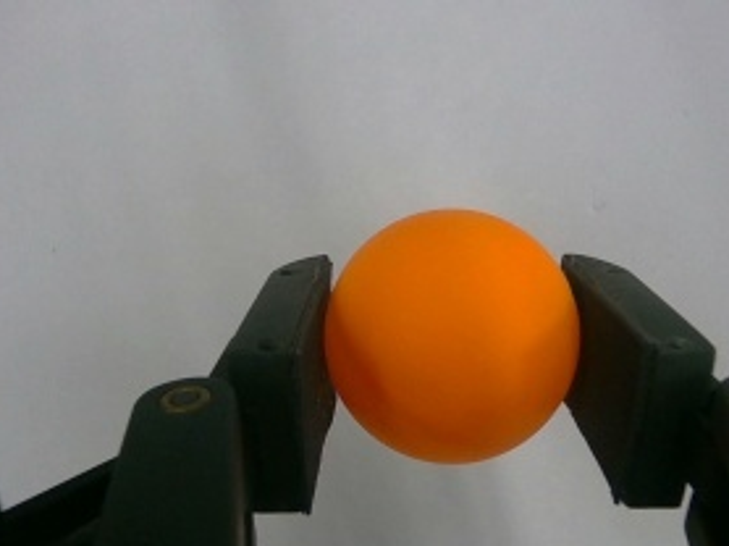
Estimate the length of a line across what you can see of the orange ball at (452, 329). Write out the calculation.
Physical span ≈ 4.1 cm
Edges: (452, 211), (452, 460)
Span in the image = 460 - 211 = 249 px
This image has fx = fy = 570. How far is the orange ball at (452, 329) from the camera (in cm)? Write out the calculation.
Depth = focal length · physical span / span in the image = 570 · 4.1 / 249 = 9.4 cm
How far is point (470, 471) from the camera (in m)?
0.18
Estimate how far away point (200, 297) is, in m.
0.19
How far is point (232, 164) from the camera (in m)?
0.19
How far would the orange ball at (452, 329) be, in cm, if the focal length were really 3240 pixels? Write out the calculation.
Depth = focal length · physical span / span in the image = 3240 · 4.1 / 249 = 53.3 cm
